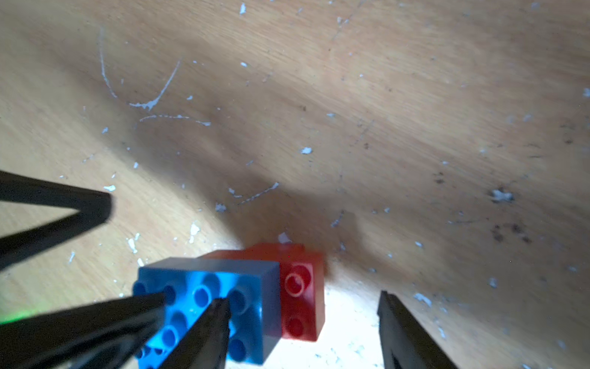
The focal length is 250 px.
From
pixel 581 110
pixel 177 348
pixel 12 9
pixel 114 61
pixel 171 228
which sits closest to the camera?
pixel 177 348

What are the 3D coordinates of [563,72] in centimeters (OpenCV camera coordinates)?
(12.6, -4.9, 11.4)

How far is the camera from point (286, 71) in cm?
15.7

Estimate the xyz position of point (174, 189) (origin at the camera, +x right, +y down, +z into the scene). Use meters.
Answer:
(-0.087, 0.003, 0.182)

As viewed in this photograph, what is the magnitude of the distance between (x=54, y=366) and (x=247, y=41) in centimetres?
17.0

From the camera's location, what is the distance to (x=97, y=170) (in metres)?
0.207

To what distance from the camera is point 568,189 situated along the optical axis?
0.373 ft

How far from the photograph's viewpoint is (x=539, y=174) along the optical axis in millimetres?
117

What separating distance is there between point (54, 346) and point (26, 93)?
0.932ft

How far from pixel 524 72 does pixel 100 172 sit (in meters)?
0.286

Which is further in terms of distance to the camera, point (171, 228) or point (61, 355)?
point (171, 228)

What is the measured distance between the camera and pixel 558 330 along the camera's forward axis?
0.377ft

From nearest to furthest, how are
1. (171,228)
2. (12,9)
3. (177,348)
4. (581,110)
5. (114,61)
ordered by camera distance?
(177,348), (581,110), (171,228), (114,61), (12,9)

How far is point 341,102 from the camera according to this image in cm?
14.6

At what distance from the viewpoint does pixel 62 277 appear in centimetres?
21.8

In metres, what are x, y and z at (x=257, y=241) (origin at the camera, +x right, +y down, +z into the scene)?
(-0.024, 0.033, 0.161)

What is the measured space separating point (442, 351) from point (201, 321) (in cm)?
7.1

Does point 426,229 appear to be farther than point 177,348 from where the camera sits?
Yes

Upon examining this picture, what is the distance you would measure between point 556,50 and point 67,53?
354 mm

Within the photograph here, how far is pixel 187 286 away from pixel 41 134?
0.774 ft

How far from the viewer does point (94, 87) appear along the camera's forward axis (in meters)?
0.212

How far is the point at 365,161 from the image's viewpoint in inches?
5.56

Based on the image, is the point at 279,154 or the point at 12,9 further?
the point at 12,9
